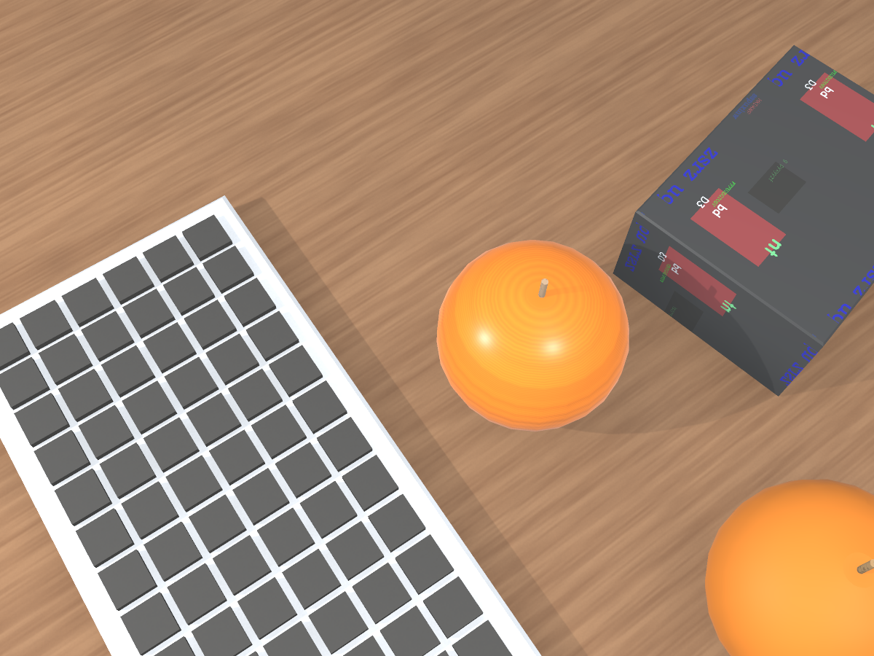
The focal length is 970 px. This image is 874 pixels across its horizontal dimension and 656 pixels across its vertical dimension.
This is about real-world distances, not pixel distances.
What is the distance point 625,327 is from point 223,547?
17.4 cm

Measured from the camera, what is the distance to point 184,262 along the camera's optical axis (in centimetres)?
42.0

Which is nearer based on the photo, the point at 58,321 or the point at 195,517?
the point at 195,517

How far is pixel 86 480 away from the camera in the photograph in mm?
378

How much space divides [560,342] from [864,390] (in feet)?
0.507

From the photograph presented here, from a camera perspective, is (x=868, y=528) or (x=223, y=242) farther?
(x=223, y=242)

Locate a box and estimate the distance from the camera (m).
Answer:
(766, 223), 0.390 m

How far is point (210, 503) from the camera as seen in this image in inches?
14.75

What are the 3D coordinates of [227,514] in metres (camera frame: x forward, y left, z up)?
(0.373, 0.080, -0.071)

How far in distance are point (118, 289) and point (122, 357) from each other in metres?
0.032

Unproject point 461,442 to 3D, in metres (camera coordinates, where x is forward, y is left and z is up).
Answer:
(0.404, -0.010, -0.047)

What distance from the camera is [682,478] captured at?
0.399 metres

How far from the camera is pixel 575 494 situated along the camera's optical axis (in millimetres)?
395

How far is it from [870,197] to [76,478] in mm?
335

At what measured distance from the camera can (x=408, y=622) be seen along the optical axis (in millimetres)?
357

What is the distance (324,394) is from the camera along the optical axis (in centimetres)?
39.4

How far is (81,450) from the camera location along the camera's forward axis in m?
0.383

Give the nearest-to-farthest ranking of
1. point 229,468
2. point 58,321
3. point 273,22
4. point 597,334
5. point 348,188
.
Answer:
point 597,334
point 229,468
point 58,321
point 348,188
point 273,22
